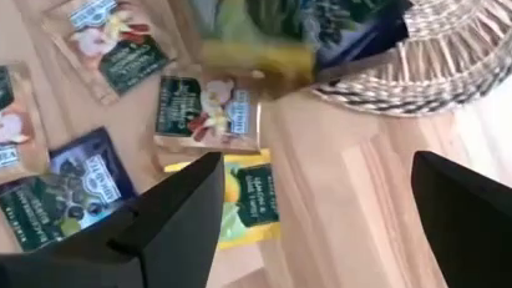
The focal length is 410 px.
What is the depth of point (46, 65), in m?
0.271
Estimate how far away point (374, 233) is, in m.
0.325
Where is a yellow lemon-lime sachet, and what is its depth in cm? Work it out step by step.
Pixel: (251, 220)
Edges: (239, 155), (249, 242)
Span in pixels = √((249 - 239)² + (242 - 155)²) = 88 px
Actual span ≈ 6.3 cm
Distance = focal length × actual span / span in pixels = 410 × 6.3 / 88 = 29.4 cm
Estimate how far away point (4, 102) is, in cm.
25.8
